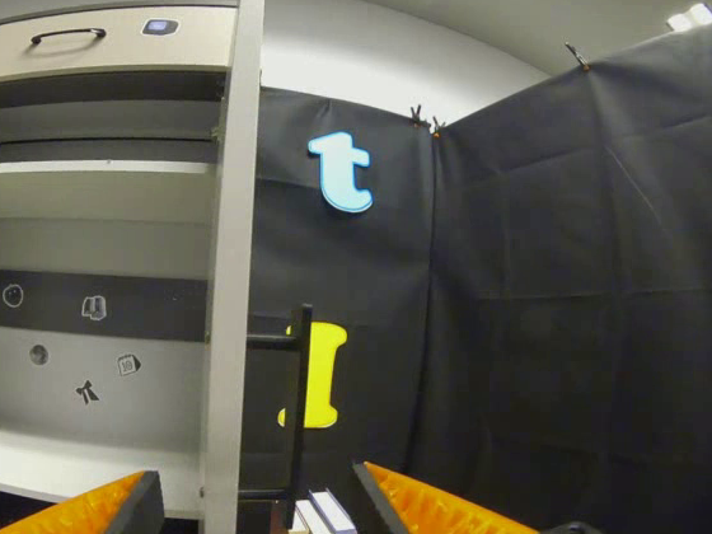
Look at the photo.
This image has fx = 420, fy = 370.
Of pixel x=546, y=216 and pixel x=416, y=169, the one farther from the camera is pixel x=416, y=169.
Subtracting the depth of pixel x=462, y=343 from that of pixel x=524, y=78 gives 55 inches.
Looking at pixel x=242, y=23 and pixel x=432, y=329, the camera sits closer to pixel x=242, y=23.
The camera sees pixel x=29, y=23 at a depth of 14 inches.
